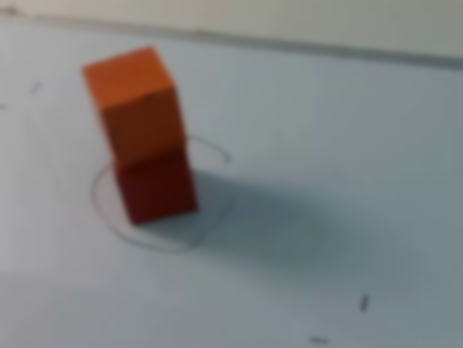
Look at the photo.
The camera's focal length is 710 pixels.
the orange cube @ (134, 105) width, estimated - 4.8 centimetres
